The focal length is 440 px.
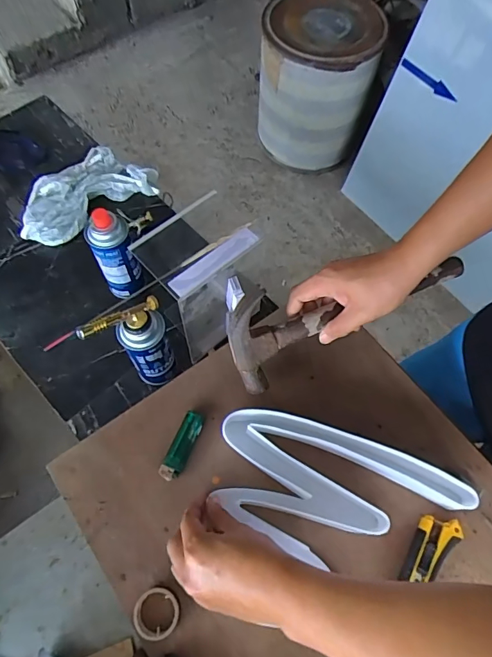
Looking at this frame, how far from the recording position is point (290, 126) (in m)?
1.498

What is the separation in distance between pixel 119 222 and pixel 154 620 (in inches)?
20.89

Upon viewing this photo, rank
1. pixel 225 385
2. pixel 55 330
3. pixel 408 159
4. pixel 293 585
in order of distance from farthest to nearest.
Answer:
pixel 408 159 → pixel 55 330 → pixel 225 385 → pixel 293 585

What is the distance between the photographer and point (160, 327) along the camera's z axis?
24.36 inches

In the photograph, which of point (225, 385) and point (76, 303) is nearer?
point (225, 385)

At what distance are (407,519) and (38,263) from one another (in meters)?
0.756

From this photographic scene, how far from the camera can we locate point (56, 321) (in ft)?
2.584

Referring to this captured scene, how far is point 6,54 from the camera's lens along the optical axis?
1743 mm

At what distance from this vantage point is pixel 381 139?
4.793 feet

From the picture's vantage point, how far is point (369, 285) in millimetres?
459

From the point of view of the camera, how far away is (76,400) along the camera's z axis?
0.729 meters

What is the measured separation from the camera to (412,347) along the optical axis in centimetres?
142.2

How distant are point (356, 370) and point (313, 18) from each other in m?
1.320

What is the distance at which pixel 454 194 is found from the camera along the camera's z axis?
1.398 ft

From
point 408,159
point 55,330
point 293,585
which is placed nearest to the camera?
point 293,585

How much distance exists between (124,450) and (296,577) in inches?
9.81

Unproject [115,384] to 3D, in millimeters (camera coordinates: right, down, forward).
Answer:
(-222, 95, 740)

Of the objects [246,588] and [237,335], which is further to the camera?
[237,335]

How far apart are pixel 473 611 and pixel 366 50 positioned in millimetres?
1506

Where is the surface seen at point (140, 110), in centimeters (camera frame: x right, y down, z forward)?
(-43.4, -89.9, 180.3)

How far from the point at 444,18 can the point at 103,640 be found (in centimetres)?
153.5

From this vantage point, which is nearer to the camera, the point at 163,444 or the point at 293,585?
the point at 293,585

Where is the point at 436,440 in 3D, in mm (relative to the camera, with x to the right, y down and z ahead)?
(232, 136, 532)
